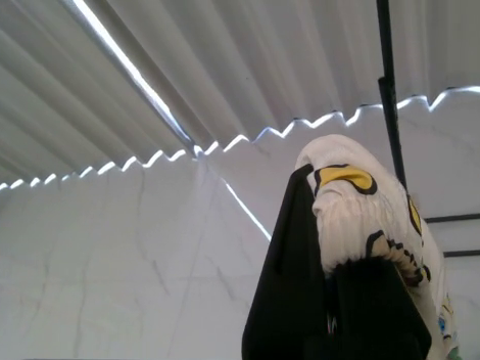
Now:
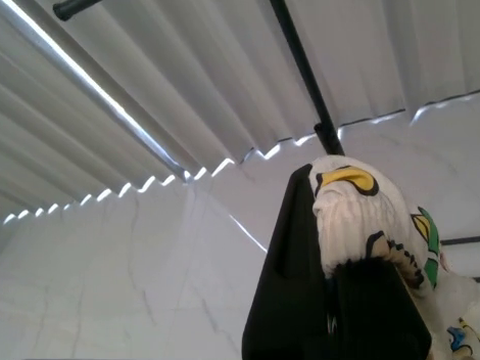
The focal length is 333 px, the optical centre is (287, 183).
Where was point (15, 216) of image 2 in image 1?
[8, 185]
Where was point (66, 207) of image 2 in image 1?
[65, 178]
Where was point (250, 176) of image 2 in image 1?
[265, 151]
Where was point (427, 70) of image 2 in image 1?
[450, 54]
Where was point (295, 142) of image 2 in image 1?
[313, 121]
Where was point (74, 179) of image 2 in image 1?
[75, 149]
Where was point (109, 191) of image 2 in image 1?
[113, 164]
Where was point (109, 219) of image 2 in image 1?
[114, 190]
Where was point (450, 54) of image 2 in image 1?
[475, 39]
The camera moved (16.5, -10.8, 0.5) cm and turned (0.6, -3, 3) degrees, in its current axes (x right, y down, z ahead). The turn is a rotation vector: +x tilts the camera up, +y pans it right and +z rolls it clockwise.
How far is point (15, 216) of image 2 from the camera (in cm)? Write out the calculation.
In image 1: (8, 185)
Lens distortion: small
Without the rotation = (8, 185) rotated by (-0.6, 3, -3) degrees = (37, 202)
Disparity in x = 37 - 15 = 22 px
Pixels from centre = 37 - 287 = -250 px
Depth = (focal length × move right - pixels from centre × move ahead) / disparity = (333 × 16.5 - (-250) × 0.5) / 22 = (5494.5 - (-125)) / 22 = 5619.5 / 22 = 255.4 cm
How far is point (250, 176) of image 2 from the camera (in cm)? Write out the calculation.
In image 1: (265, 151)
Lens distortion: small
Without the rotation = (265, 151) rotated by (-0.6, 3, -3) degrees = (281, 155)
Disparity in x = 281 - 250 = 31 px
Pixels from centre = 281 - 287 = -6 px
Depth = (focal length × move right - pixels from centre × move ahead) / disparity = (333 × 16.5 - (-6) × 0.5) / 31 = (5494.5 - (-3)) / 31 = 5497.5 / 31 = 177.3 cm
